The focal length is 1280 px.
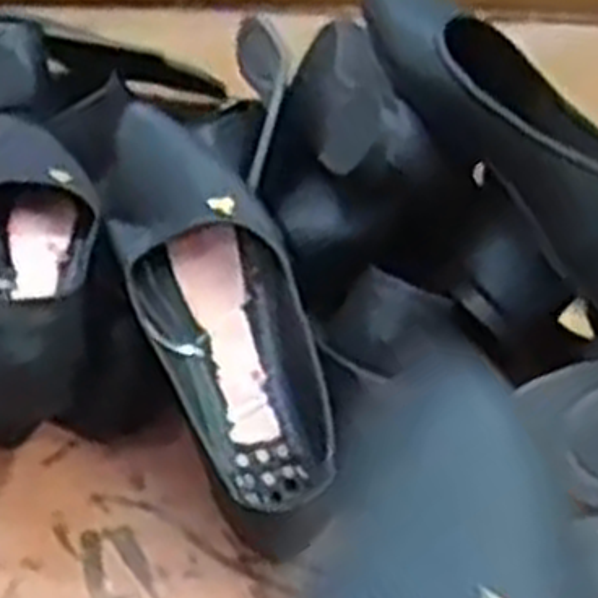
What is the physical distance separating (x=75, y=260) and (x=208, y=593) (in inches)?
8.97

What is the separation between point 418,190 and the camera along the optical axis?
2.429 ft

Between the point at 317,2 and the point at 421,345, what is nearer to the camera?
the point at 421,345

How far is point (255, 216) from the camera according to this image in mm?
708

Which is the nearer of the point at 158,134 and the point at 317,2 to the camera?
the point at 158,134

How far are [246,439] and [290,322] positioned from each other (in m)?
0.070

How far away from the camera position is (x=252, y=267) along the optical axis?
2.397 ft

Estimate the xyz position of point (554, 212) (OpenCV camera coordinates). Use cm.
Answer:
(13.7, -4.6, 70.9)

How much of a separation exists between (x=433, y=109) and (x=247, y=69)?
29.3 cm

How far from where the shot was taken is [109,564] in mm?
685

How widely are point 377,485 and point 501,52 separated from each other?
0.254 meters

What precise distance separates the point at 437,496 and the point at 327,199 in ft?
0.685

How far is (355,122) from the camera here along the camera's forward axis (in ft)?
2.458

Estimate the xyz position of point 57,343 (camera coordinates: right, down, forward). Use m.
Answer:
(-0.125, 0.023, 0.657)

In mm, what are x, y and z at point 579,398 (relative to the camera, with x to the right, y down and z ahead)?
(153, 55, 711)

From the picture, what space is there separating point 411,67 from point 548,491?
24.7cm

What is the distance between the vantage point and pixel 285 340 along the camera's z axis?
711 millimetres

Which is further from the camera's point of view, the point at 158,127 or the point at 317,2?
the point at 317,2

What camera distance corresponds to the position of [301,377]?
70.0 centimetres

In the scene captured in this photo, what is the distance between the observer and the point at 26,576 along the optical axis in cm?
67.3

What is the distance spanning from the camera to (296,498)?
27.43 inches
